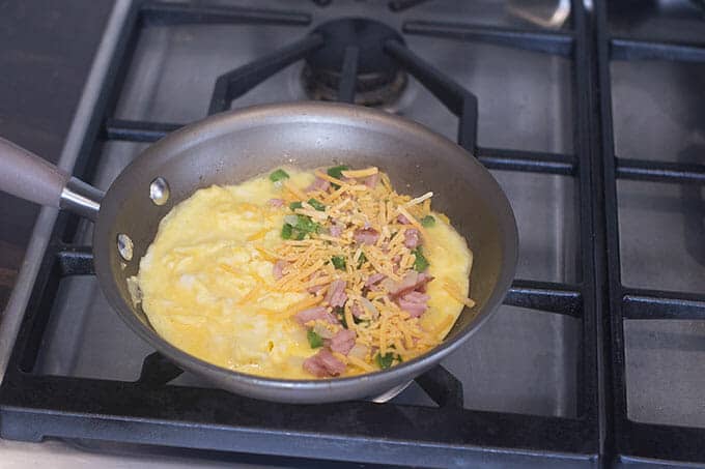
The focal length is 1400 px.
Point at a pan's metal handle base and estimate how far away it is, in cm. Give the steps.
Pixel: (81, 199)
Opposite edges: (63, 188), (100, 209)
Size in pixels = √((100 - 63)² + (209 - 188)²) = 43 px
Physical size ≈ 2.1 cm
Depth = focal length · physical size / size in pixels = 1400 · 2.1 / 43 = 68.4 cm
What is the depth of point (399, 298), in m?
0.704
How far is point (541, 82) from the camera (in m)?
0.918
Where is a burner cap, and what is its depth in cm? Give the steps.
Pixel: (369, 62)
Opposite edges: (309, 55), (405, 75)
Size in pixels = √((405 - 309)² + (75 - 55)²) = 98 px
Physical size ≈ 6.2 cm
Depth = focal length · physical size / size in pixels = 1400 · 6.2 / 98 = 88.6 cm
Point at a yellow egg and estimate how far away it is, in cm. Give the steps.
Pixel: (240, 280)
Opposite edges: (137, 276), (467, 283)
Size in pixels = √((467 - 137)² + (283 - 276)²) = 330 px
Physical size ≈ 16.9 cm
Depth = focal length · physical size / size in pixels = 1400 · 16.9 / 330 = 71.7 cm
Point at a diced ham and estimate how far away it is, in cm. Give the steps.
Pixel: (410, 284)
Opposite edges: (389, 293), (431, 276)
Size in pixels = √((431 - 389)² + (293 - 276)²) = 45 px
Physical size ≈ 2.3 cm
Depth = focal length · physical size / size in pixels = 1400 · 2.3 / 45 = 71.6 cm
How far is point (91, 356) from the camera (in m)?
0.737
